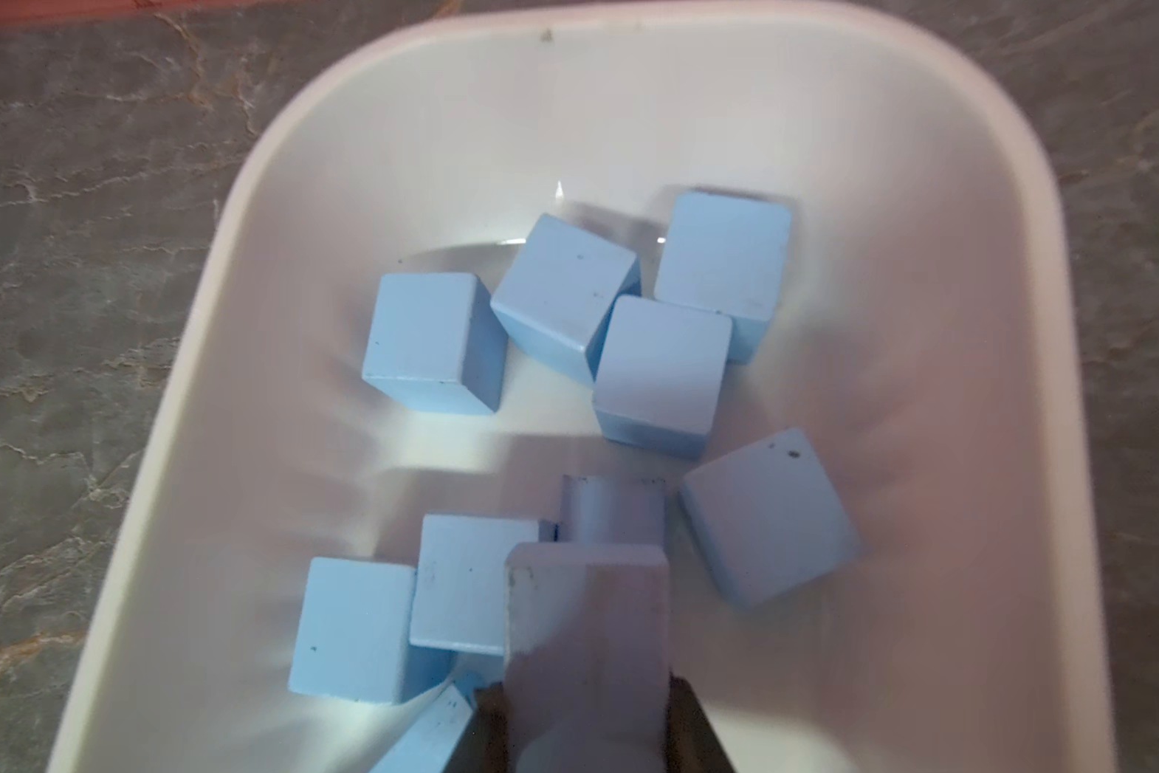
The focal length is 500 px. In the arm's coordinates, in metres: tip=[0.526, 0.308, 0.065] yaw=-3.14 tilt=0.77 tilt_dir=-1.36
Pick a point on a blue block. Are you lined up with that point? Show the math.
Blue block: at (586, 613)
Spot straight below the gripper: (579, 717)
Gap right in the picture ~ 0.005 m
Gap up in the picture ~ 0.019 m
Picture right, in the arm's axes = (cos(yaw), sin(yaw)) = (cos(-3.14), sin(-3.14)) = (-1.000, -0.002)
Picture up, in the arm's axes = (-sin(yaw), cos(yaw)) = (0.002, -1.000)
Move = gap right * picture right + gap up * picture up = 0.005 * (-1.000, -0.002) + 0.019 * (0.002, -1.000) = (-0.005, -0.019) m
New position = tip + move = (0.526, 0.308) + (-0.005, -0.019) = (0.521, 0.289) m
Length of the move = sqrt((-0.005)**2 + (-0.019)**2) = 0.01965 m
Lined up (within 0.02 m)? 0.01965 < 0.02, so yes
